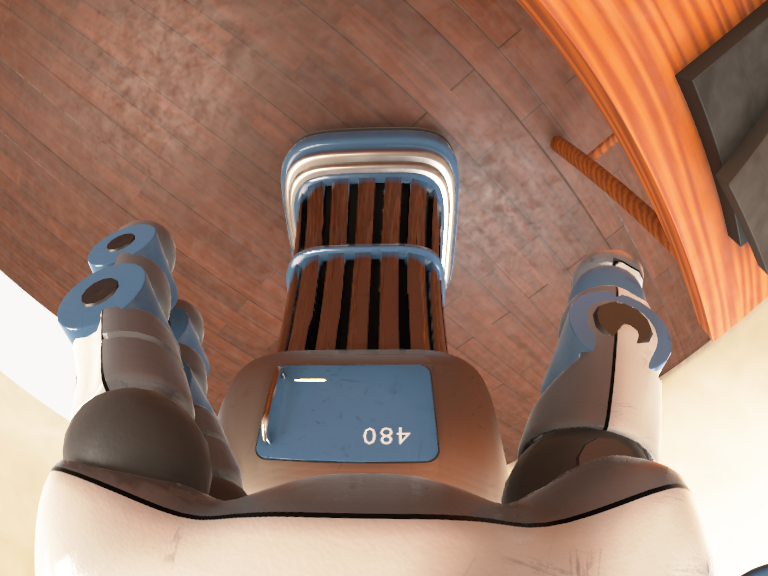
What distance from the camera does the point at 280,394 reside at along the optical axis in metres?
0.41

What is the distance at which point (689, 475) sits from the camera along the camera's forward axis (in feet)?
4.21

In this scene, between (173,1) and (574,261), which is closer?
(173,1)

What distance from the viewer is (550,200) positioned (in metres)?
1.13

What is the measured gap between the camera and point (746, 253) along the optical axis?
1.171 feet

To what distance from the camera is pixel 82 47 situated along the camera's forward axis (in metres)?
0.78

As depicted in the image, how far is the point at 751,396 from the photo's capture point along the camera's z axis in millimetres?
1214

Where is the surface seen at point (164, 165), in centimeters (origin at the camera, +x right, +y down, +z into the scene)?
(-69.7, -38.9, 104.9)

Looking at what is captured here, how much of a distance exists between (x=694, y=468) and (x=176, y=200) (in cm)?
245.8

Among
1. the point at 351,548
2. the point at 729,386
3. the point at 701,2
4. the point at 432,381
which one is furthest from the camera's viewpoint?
the point at 729,386

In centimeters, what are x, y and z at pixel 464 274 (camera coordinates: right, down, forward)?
(27.6, -4.6, 130.8)

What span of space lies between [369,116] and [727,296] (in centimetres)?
92.9

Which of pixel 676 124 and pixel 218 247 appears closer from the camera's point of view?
pixel 676 124

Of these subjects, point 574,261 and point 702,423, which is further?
point 702,423

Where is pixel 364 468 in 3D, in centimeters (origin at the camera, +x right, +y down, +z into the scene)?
(-1.8, 17.0, 33.6)

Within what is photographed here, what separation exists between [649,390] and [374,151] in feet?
2.92

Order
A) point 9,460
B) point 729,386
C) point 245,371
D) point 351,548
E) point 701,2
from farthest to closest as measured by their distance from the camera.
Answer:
1. point 9,460
2. point 729,386
3. point 245,371
4. point 701,2
5. point 351,548

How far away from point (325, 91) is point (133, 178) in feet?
2.32

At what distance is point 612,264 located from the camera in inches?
3.91

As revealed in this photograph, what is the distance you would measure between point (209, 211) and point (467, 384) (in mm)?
1047

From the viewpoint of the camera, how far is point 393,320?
566 mm

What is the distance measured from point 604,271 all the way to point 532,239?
121.8cm

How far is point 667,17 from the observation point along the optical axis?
0.21 m
